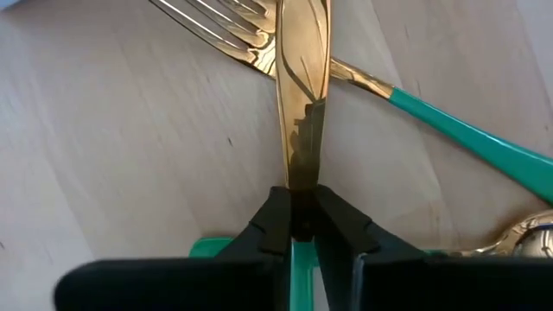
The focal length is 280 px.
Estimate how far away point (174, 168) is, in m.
0.095
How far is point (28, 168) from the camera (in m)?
0.096
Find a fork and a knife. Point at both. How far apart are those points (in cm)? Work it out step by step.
Fork: at (261, 59), depth: about 8.9 cm
Knife: at (301, 95), depth: about 8.5 cm
Gap in the image plane: about 1.7 cm
Depth gap = 8.9 - 8.5 = 0.4 cm
Total distance = sqrt(gap in the image plane^2 + depth gap^2) = sqrt(1.7^2 + 0.4^2) = 1.7 cm
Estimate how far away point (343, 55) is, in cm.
8.8
